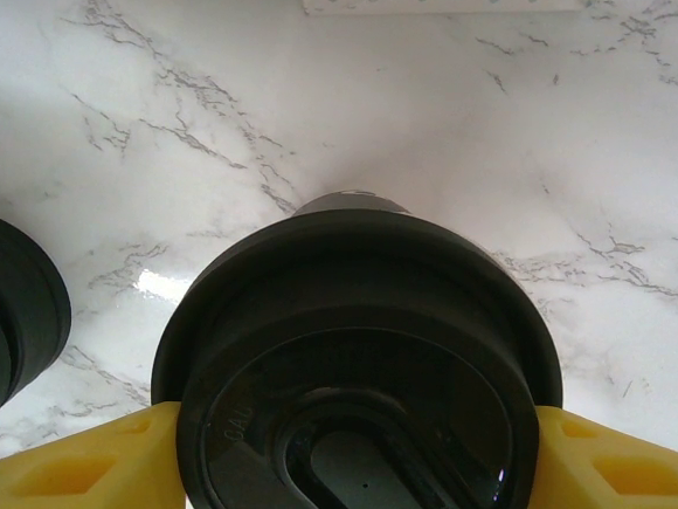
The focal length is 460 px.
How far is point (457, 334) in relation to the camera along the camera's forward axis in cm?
7.6

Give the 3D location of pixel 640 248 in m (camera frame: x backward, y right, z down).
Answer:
(-0.208, 0.140, -0.003)

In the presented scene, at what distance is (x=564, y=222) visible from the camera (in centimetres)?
20.5

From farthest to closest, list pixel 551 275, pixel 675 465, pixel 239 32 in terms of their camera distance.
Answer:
pixel 551 275
pixel 239 32
pixel 675 465

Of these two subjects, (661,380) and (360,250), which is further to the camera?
(661,380)

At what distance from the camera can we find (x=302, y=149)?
197 millimetres

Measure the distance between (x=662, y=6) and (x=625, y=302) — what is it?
0.420 feet

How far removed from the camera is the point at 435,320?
2.96 inches

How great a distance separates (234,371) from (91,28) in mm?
172

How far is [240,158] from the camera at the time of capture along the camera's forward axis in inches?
7.81

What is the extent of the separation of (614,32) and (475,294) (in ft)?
0.524

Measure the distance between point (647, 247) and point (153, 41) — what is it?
0.233 meters

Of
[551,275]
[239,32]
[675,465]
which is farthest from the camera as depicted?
[551,275]

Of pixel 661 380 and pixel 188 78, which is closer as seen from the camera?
pixel 188 78

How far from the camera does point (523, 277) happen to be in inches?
8.39

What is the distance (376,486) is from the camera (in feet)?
0.280

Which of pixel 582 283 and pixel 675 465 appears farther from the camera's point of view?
pixel 582 283

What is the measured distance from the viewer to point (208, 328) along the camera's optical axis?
9.1cm

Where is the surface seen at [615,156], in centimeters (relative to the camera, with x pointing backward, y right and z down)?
(-19.6, 12.1, -4.3)

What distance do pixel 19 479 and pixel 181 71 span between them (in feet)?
0.535

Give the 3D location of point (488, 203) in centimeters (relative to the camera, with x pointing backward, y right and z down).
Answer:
(-20.3, 6.6, -2.3)

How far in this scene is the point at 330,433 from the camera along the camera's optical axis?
0.082 meters

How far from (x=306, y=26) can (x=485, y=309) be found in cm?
14.5
